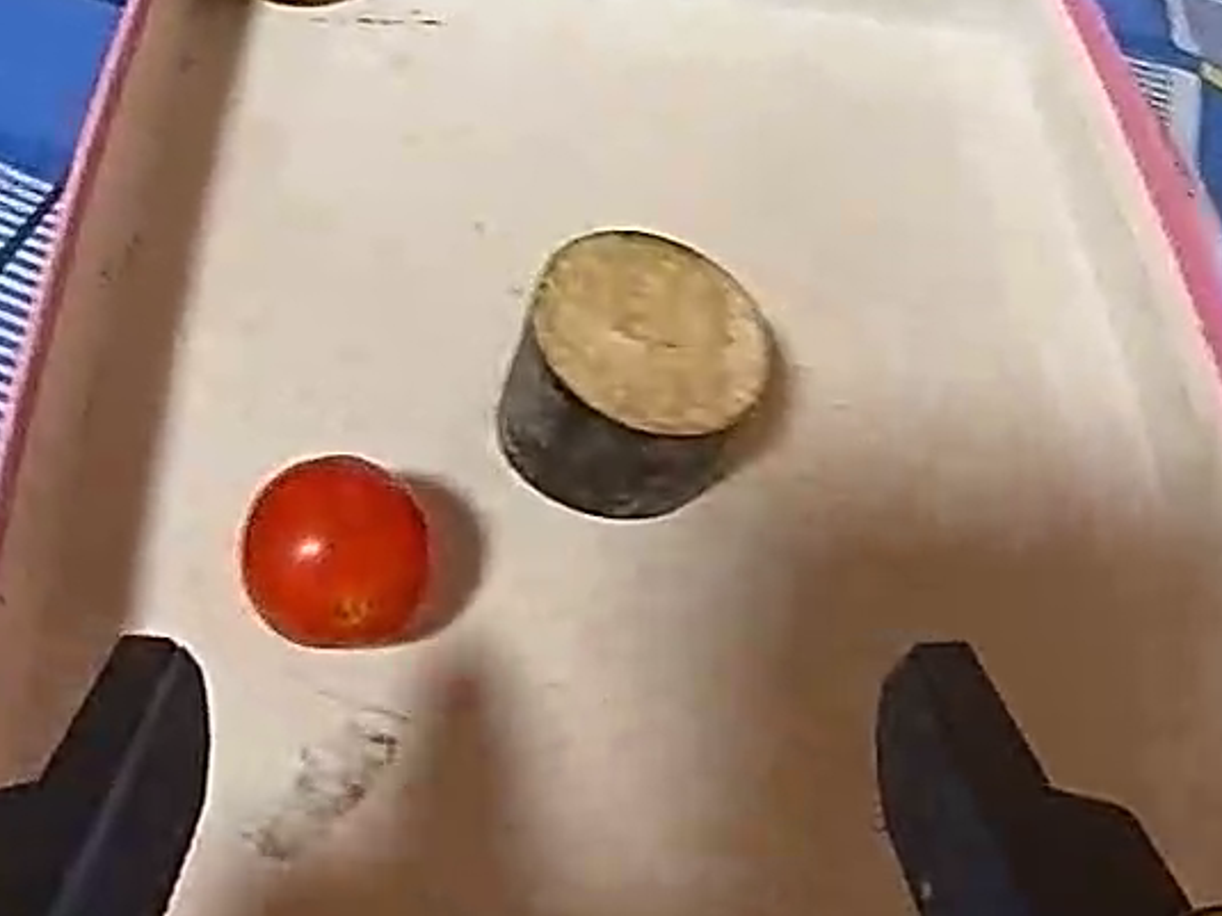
Query: Say someone nudges the small red round fruit @ (339, 551) straight toward the middle of the picture. Would it slide left or right?
Result: right
Query: Suppose the photo fades out column by column, beginning on the right. Is the small red round fruit @ (339, 551) gone before the middle of the picture?
Result: no
